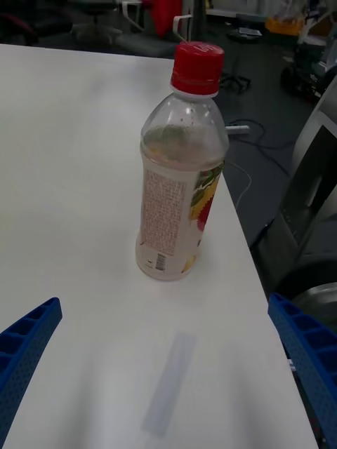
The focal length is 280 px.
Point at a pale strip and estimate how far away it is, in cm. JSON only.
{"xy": [169, 382], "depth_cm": 22.6}
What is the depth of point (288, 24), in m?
3.812
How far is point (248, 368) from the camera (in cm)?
23.9
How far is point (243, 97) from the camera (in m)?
2.754
